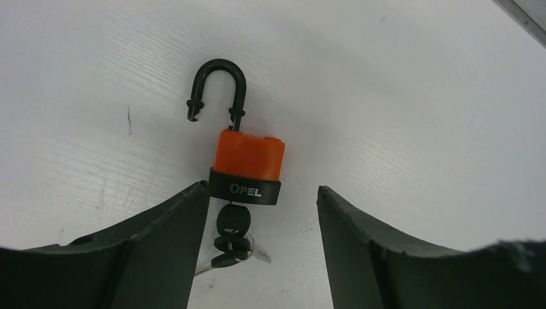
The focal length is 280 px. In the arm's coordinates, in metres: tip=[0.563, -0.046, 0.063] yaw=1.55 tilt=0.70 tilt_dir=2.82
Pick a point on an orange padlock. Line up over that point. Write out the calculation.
Orange padlock: at (245, 170)
Where the gripper would land: (253, 176)
Gap right in the image ≈ -0.004 m
Gap up in the image ≈ 0.003 m
Image right, in the arm's axes = (cos(yaw), sin(yaw)) = (cos(1.55), sin(1.55)) = (0.021, 1.000)
Image up, in the arm's axes = (-sin(yaw), cos(yaw)) = (-1.000, 0.021)
Move = gap right × image right + gap up × image up = -0.004 × (0.021, 1.000) + 0.003 × (-1.000, 0.021) = (-0.003, -0.004) m
Goal = tip + move = (0.563, -0.046) + (-0.003, -0.004) = (0.560, -0.050) m
Length of the move = √((-0.003)² + (-0.004)²) = 0.005 m
Lined up already (within 0.02 m)? 0.005 < 0.02, so yes
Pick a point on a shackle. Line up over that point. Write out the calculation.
Shackle: at (219, 64)
Where the gripper would land: (253, 176)
Gap right in the image ≈ -0.017 m
Gap up in the image ≈ 0.067 m
Image right, in the arm's axes = (cos(yaw), sin(yaw)) = (cos(1.55), sin(1.55)) = (0.021, 1.000)
Image up, in the arm's axes = (-sin(yaw), cos(yaw)) = (-1.000, 0.021)
Move = gap right × image right + gap up × image up = -0.017 × (0.021, 1.000) + 0.067 × (-1.000, 0.021) = (-0.067, -0.016) m
Goal = tip + move = (0.563, -0.046) + (-0.067, -0.016) = (0.496, -0.062) m
Length of the move = √((-0.067)² + (-0.016)²) = 0.069 m
Lined up already (within 0.02 m)? 0.069 ≥ 0.02, so no
